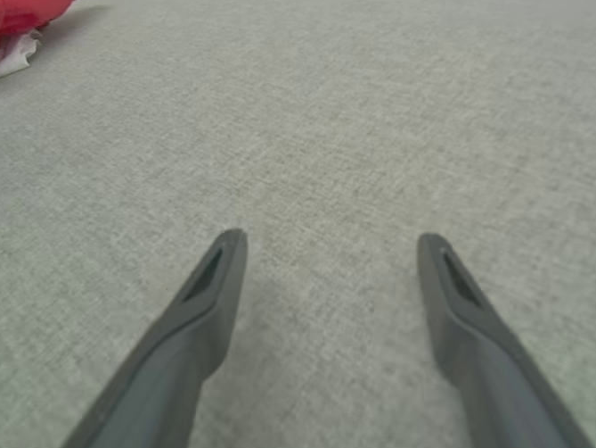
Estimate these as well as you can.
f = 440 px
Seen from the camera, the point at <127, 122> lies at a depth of 8 inches.
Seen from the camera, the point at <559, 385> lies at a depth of 3 inches.
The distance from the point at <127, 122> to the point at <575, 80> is 7 inches.
